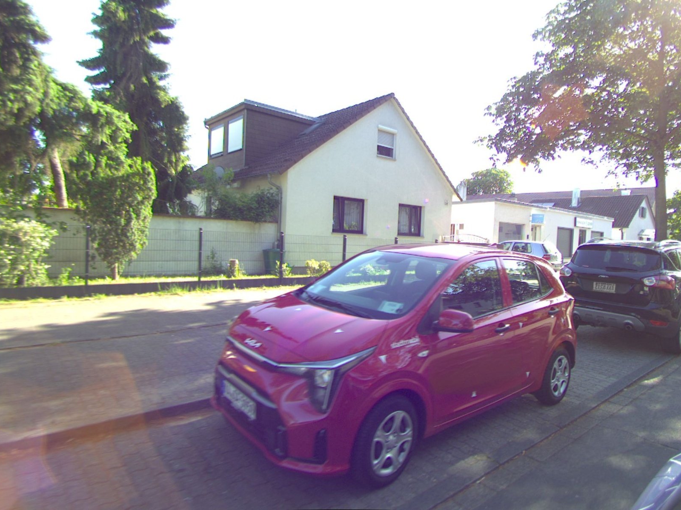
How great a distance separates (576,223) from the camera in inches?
1091

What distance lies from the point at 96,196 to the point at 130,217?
2.50ft

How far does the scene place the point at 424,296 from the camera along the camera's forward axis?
14.2ft

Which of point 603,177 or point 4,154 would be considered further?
point 603,177

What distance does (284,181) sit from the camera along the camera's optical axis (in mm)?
13307

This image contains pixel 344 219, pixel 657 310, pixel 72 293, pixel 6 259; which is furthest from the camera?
pixel 344 219

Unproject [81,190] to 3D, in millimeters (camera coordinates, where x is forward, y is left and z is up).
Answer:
(8605, 5251, 1264)

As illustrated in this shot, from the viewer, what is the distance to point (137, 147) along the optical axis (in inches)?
490

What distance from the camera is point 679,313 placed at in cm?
603

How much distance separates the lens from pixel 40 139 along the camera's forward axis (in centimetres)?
878

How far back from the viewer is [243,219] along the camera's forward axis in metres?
12.7

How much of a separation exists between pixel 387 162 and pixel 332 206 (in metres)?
3.16

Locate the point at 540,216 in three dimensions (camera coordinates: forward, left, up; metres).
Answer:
(23.43, -11.14, 2.09)

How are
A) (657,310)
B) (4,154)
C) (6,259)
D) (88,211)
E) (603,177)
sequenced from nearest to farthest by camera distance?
(657,310), (6,259), (88,211), (4,154), (603,177)

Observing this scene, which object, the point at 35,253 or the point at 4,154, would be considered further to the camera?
the point at 4,154

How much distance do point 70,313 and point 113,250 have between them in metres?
2.72

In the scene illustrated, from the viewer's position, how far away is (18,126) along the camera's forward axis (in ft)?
26.7

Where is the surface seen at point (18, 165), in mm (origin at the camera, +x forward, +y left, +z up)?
(9926, 7516, 2014)

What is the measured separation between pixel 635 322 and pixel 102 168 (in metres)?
9.99

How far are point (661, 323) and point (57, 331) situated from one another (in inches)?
324

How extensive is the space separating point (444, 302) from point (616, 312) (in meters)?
3.36

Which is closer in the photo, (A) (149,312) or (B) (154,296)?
(A) (149,312)

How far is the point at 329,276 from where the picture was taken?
3.92 metres
